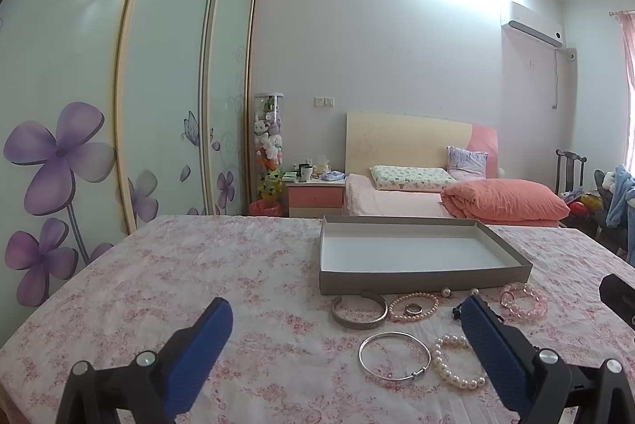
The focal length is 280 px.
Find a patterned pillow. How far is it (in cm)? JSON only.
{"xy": [388, 176], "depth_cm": 207.1}
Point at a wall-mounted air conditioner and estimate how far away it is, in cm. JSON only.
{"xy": [517, 16], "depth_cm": 183.7}
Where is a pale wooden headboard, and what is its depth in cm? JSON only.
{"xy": [377, 138], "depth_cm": 230.9}
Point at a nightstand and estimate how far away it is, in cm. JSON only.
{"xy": [315, 199], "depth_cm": 217.9}
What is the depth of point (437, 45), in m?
2.090
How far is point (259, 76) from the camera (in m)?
2.116
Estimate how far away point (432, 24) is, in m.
2.012
